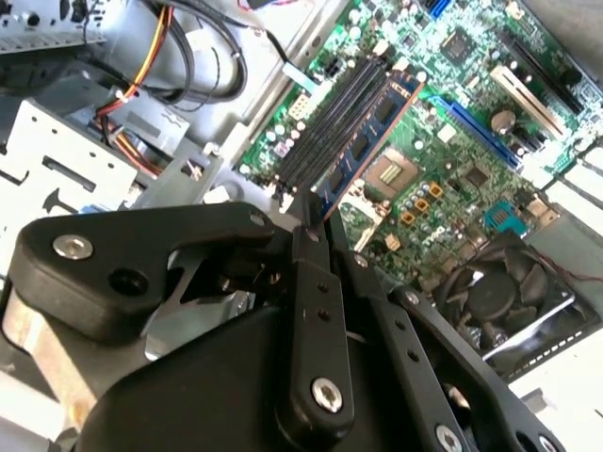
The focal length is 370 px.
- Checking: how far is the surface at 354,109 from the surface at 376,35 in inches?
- 2.3 inches.
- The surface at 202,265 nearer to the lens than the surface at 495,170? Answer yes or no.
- Yes.
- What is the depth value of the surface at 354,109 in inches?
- 12.3 inches.
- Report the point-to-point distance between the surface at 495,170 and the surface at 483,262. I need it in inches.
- 3.5 inches.
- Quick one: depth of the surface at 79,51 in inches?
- 10.4 inches.
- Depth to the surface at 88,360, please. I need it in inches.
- 2.5 inches.
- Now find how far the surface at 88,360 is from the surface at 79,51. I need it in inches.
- 11.0 inches.
